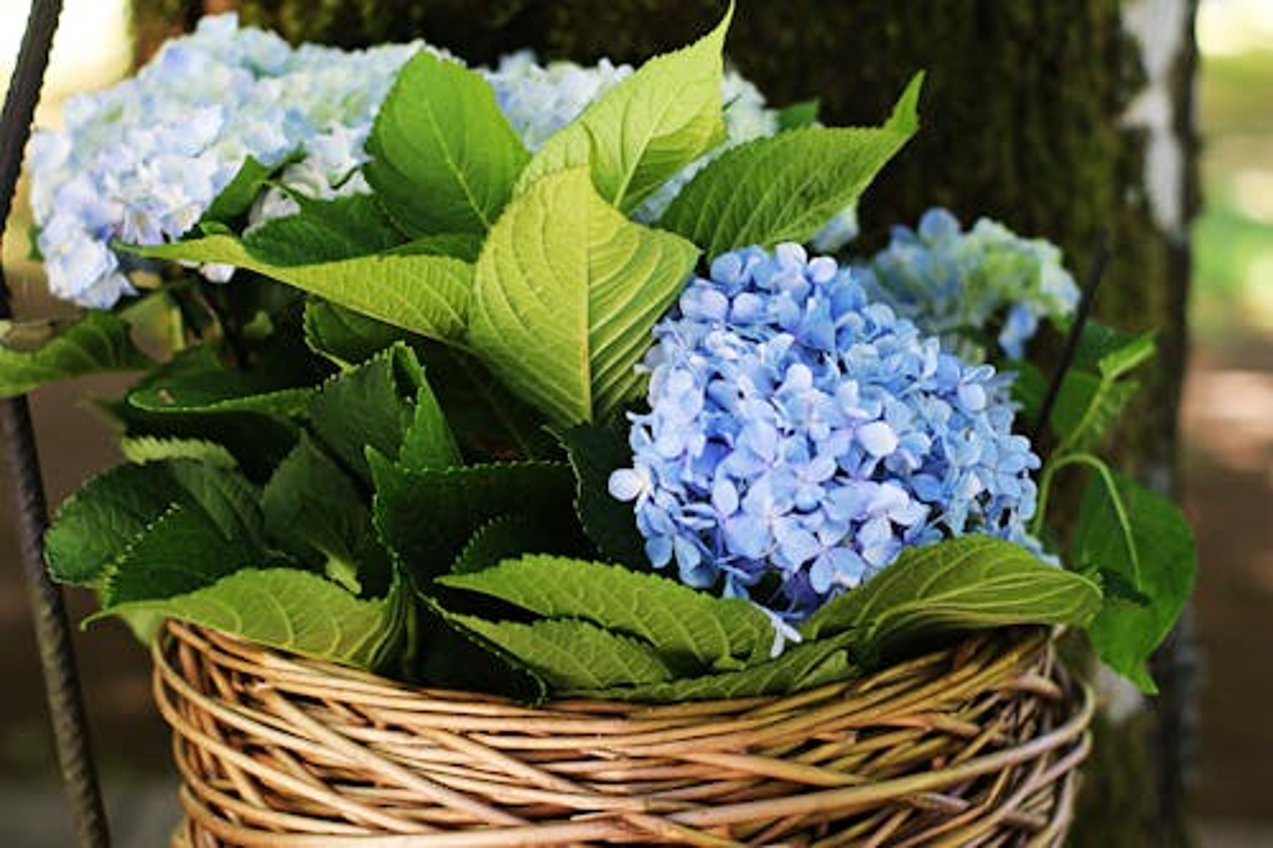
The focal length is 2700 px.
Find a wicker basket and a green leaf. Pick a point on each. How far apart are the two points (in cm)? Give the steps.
Wicker basket: at (622, 755), depth ≈ 98.1 cm
Green leaf: at (357, 281), depth ≈ 101.6 cm
Offset across the image ≈ 20.1 cm
Depth offset = 101.6 - 98.1 = 3.5 cm
Total distance = sqrt(offset across the image^2 + depth offset^2) = sqrt(20.1^2 + 3.5^2) = 20.4 cm
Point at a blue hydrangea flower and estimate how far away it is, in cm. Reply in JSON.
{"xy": [813, 434], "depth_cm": 97.3}
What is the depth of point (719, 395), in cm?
98.1
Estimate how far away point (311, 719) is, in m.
1.015
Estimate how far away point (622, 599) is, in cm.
97.1
